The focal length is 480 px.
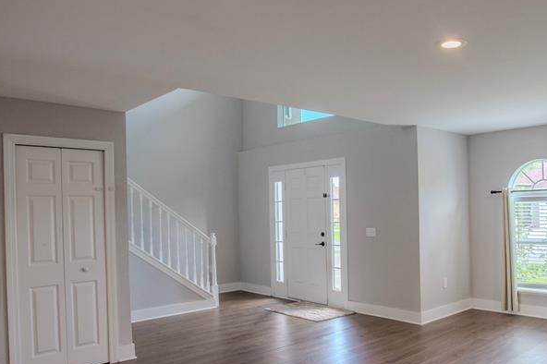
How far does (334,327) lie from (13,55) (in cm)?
416

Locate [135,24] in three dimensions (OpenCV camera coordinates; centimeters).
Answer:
(-70, -81, 269)

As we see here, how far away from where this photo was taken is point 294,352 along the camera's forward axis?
15.5ft

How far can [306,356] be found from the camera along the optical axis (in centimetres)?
458

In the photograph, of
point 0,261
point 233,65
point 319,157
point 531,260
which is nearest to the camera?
point 233,65

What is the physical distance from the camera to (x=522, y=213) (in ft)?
19.2

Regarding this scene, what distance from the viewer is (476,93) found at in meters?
4.08

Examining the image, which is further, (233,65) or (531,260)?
(531,260)

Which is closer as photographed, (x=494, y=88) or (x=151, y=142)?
(x=494, y=88)

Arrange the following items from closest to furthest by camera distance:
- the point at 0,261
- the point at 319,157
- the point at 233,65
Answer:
the point at 233,65 → the point at 0,261 → the point at 319,157

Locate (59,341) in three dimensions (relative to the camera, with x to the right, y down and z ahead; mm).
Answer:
(-1900, 1453, 4543)

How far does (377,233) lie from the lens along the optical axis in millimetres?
6138

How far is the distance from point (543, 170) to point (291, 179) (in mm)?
3682

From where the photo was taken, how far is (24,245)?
14.6 ft

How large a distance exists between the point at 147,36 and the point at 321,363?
10.2 ft

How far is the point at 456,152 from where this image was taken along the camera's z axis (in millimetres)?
6248

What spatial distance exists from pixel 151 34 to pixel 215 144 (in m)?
5.87

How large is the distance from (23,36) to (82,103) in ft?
5.90

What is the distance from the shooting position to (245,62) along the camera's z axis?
330 centimetres

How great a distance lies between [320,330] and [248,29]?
3.90 meters

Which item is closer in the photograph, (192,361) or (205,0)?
(205,0)

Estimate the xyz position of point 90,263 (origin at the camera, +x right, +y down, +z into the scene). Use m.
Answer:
(-1.69, 0.78, 4.74)

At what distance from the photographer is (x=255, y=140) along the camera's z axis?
28.3ft
